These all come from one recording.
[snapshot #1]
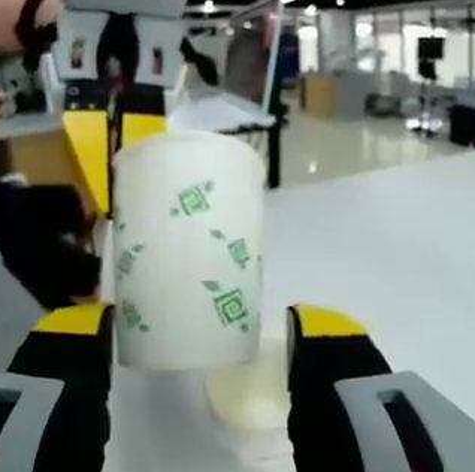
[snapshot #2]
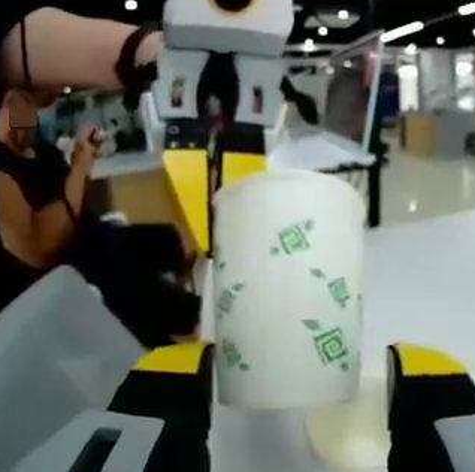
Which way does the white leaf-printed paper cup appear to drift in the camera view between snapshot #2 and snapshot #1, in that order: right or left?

left

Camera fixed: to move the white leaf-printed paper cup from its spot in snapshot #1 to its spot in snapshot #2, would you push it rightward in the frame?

yes

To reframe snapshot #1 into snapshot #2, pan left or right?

left

